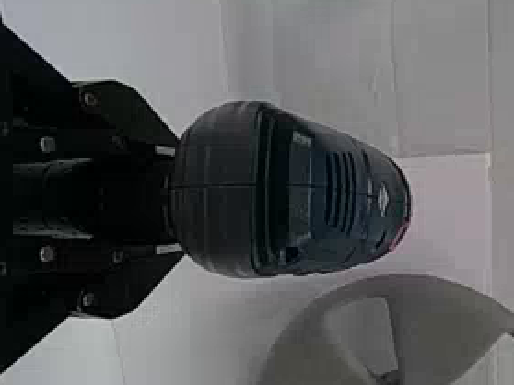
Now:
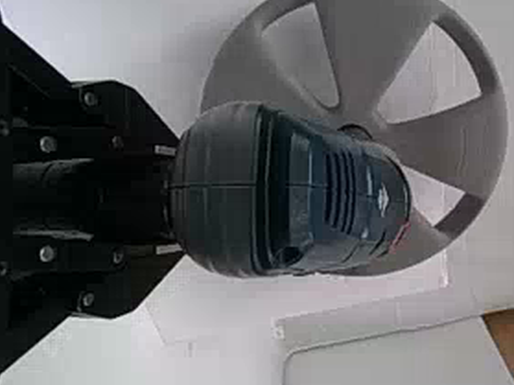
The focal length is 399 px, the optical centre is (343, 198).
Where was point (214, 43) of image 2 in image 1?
[281, 297]
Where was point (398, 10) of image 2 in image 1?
[469, 323]
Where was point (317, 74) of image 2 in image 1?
[375, 333]
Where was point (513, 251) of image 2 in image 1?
out of view
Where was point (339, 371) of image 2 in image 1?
out of view
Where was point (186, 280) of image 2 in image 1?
out of view
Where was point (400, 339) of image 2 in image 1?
out of view
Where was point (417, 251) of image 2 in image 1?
out of view
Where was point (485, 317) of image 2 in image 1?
out of view
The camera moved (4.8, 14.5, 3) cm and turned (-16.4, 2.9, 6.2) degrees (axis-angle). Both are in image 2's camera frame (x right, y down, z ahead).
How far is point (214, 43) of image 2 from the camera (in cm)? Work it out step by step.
Same point in image 1: (281, 297)
Lens distortion: small
With the camera's turn undone = (281, 297) rotated by (16.4, -2.9, -6.2) degrees = (267, 188)
Shift in y = 188 - 43 = 145 px
Pixels from centre = 188 - 198 = -10 px
Depth = (focal length × move down - pixels from centre × move ahead) / shift = (399 × 14.5 - (-10) × 3) / 145 = (5785.5 - (-30)) / 145 = 5815.5 / 145 = 40.1 cm
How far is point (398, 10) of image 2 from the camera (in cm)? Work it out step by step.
Same point in image 1: (469, 323)
Lens distortion: small
With the camera's turn undone = (469, 323) rotated by (16.4, -2.9, -6.2) degrees = (448, 192)
Shift in y = 192 - 10 = 182 px
Pixels from centre = 192 - 198 = -6 px
Depth = (focal length × move down - pixels from centre × move ahead) / shift = (399 × 14.5 - (-6) × 3) / 182 = (5785.5 - (-18)) / 182 = 5803.5 / 182 = 31.9 cm
